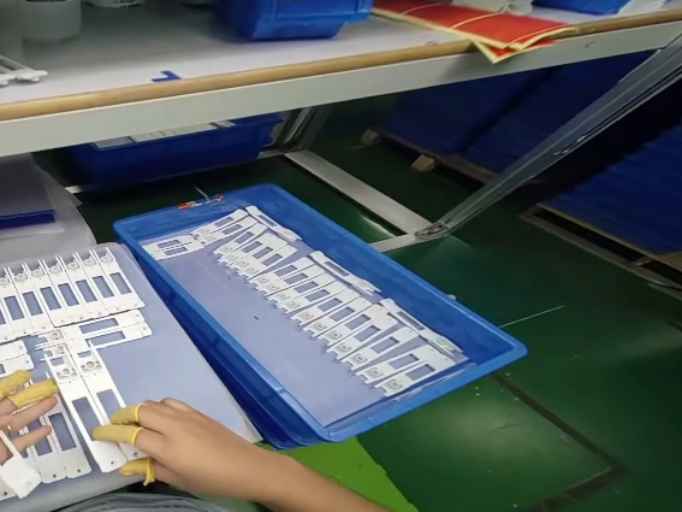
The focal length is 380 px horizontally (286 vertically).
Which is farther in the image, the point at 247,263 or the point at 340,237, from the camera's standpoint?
the point at 340,237

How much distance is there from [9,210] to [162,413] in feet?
1.738

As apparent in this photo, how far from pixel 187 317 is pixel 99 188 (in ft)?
2.339

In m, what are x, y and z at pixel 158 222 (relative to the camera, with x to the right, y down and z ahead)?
(-0.301, -0.108, 0.740)

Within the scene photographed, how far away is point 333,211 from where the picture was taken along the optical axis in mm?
1351

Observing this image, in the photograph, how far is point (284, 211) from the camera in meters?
0.897

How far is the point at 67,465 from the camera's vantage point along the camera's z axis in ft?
0.876

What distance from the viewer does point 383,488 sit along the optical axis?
1.326m

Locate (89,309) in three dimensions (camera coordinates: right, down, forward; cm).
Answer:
(-26.3, 7.2, 40.6)

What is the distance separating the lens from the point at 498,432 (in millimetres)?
1916

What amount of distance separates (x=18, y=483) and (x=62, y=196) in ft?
1.980

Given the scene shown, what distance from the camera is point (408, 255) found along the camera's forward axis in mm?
1219

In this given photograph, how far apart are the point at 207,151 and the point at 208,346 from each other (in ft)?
2.768

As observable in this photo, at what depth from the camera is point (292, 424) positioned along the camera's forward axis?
541 millimetres

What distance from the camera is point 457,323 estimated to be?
2.621 ft

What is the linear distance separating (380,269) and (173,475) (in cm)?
63.8

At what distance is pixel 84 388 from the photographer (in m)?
0.269

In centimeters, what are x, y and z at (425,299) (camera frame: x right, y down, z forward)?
(12.6, 9.9, 81.9)

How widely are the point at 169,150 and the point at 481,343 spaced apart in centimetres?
87.3
